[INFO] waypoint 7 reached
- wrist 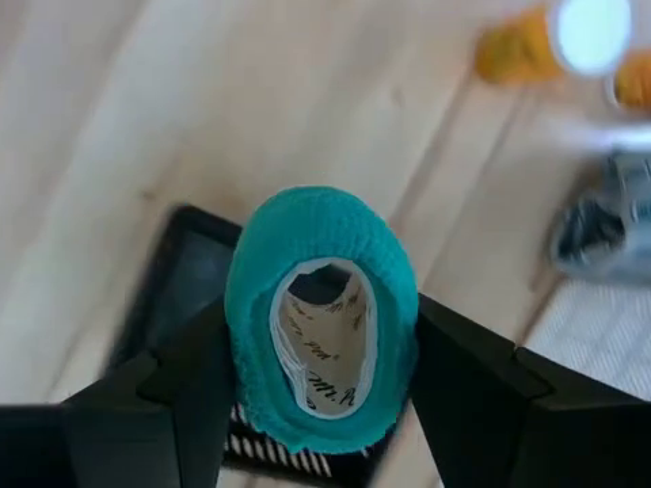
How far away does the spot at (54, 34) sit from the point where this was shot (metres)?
0.203 m
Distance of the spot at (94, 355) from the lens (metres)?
0.232 m
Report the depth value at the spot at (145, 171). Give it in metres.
0.228 m
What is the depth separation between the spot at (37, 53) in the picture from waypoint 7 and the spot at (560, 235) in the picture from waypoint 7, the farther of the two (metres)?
0.113 m
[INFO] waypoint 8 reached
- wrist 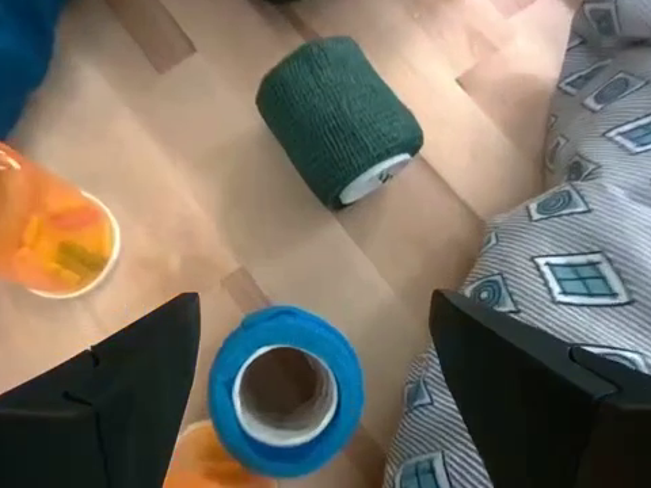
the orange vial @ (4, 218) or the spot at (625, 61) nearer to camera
the orange vial @ (4, 218)
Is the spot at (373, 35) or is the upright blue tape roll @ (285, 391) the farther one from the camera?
the spot at (373, 35)
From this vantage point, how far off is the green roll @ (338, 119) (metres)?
0.157 m
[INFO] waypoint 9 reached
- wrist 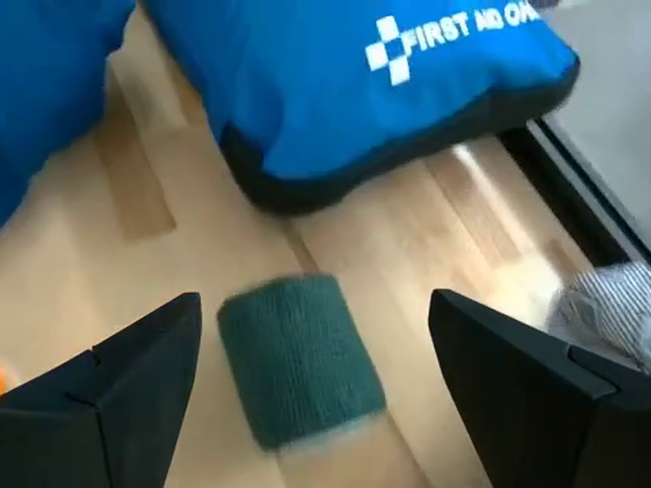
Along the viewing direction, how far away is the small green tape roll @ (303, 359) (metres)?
0.140 m
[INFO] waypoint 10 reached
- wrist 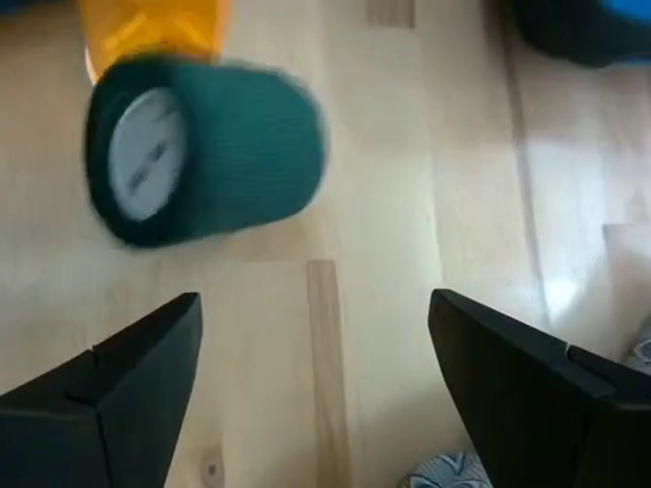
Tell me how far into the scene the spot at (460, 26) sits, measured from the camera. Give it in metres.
0.199 m
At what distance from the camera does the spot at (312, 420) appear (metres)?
0.153 m
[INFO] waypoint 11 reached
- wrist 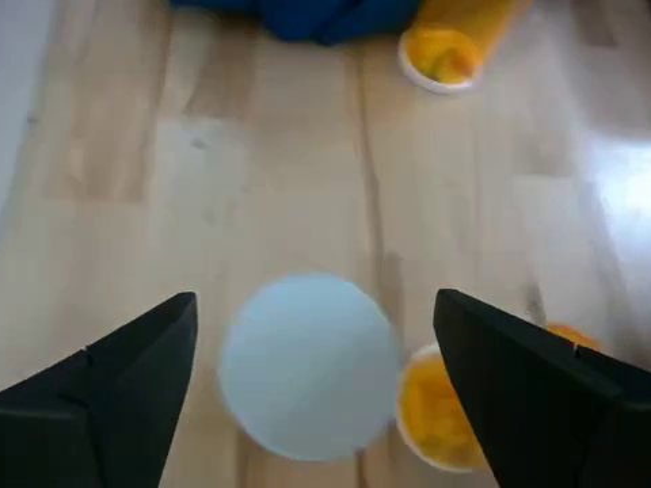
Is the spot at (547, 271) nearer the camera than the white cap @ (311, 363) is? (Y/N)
N
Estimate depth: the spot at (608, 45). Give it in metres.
0.283 m
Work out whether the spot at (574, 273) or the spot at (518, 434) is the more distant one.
the spot at (574, 273)
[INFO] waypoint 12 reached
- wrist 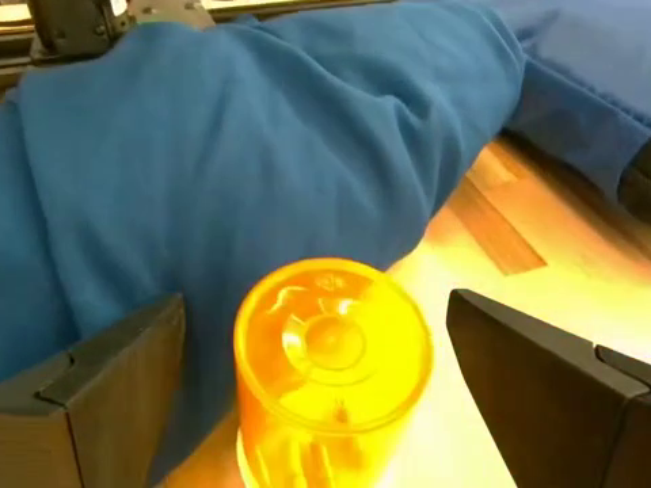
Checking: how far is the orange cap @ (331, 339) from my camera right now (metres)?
0.094 m
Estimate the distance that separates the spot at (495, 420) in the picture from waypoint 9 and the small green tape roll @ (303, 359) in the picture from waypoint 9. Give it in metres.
0.068 m
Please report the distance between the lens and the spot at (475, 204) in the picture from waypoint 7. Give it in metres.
0.300 m
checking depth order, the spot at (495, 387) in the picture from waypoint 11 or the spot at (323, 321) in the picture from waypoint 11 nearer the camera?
the spot at (495, 387) in the picture from waypoint 11
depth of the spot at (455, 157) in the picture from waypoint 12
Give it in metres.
0.159 m
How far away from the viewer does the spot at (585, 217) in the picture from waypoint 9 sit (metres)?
0.230 m
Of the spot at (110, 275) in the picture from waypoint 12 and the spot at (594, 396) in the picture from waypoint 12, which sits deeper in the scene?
the spot at (110, 275) in the picture from waypoint 12
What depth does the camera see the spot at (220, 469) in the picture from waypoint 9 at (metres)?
0.159 m
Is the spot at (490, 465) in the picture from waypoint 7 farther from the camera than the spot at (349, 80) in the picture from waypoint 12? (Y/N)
N
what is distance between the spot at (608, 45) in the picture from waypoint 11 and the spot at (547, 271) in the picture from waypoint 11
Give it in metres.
0.168 m
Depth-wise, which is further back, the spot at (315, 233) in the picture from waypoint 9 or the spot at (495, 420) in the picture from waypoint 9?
the spot at (315, 233) in the picture from waypoint 9
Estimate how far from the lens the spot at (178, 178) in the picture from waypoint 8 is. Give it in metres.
0.190 m
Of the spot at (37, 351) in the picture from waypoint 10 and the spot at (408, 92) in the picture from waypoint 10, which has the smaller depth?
the spot at (37, 351) in the picture from waypoint 10
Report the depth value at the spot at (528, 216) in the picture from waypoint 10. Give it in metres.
0.198 m
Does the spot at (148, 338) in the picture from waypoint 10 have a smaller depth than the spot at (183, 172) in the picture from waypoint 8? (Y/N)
Y
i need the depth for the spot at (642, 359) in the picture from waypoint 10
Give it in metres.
0.192 m
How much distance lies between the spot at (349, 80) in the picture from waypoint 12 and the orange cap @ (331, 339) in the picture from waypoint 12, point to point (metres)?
0.086 m
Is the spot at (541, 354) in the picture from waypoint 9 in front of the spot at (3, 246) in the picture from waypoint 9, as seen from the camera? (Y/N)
Y
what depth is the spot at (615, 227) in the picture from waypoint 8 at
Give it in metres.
0.138 m
